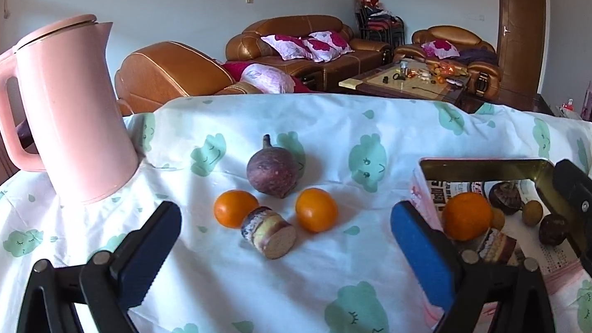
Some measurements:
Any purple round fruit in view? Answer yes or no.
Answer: yes
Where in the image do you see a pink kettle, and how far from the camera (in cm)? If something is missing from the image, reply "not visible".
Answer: <67, 109>, 20 cm
